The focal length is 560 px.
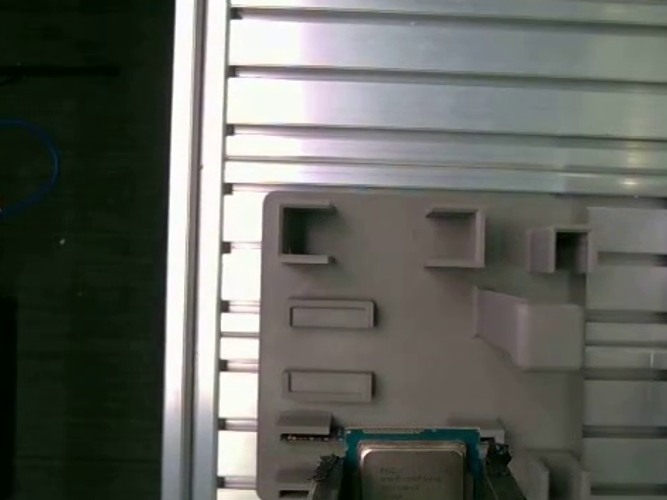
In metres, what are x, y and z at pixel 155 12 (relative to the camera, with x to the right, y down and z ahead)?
(-0.387, -0.519, 1.257)

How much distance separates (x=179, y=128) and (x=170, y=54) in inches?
37.94

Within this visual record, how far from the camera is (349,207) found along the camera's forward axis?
14.84 inches

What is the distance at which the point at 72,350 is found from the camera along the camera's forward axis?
1261mm

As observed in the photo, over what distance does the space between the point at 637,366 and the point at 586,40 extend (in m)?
0.23

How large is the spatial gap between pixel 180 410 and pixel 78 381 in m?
1.00

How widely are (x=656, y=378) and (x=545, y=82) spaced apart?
0.719 feet

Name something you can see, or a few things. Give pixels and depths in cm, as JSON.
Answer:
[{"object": "small square silvery-topped cpu", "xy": [412, 495], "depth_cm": 14.0}]

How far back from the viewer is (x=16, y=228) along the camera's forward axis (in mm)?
1278

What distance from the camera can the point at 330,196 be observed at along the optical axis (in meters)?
0.38

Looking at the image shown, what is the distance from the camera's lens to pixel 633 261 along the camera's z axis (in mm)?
373

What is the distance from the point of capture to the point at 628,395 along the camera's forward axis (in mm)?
370

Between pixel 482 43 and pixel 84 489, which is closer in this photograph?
pixel 482 43

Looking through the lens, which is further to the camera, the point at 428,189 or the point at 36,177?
the point at 36,177

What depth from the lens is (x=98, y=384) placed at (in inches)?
49.43

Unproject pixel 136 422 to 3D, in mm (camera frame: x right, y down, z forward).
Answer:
(-428, 378, 1250)

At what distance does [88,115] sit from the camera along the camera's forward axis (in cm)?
127.0

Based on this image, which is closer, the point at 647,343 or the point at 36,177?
the point at 647,343
